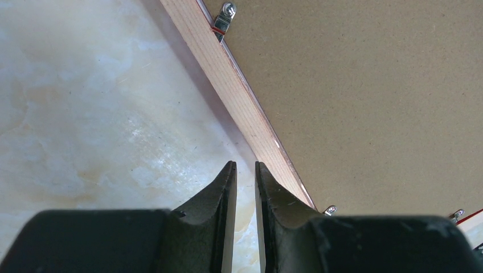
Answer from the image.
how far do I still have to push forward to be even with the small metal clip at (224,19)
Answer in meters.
0.055
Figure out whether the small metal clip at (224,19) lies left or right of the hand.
left
